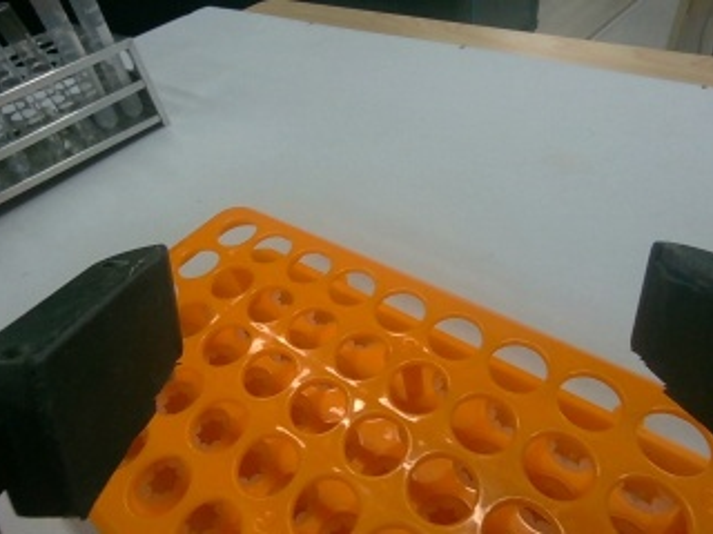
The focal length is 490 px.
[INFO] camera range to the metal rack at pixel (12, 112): 34 centimetres
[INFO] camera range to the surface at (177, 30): 61 centimetres
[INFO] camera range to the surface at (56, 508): 6 centimetres
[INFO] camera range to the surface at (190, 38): 58 centimetres
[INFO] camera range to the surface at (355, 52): 48 centimetres
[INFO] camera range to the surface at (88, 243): 31 centimetres
